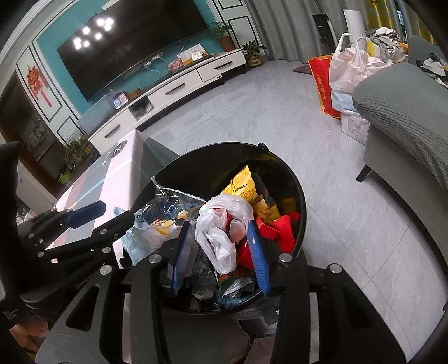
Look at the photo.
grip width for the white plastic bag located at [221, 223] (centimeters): 5
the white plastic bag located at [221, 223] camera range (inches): 7
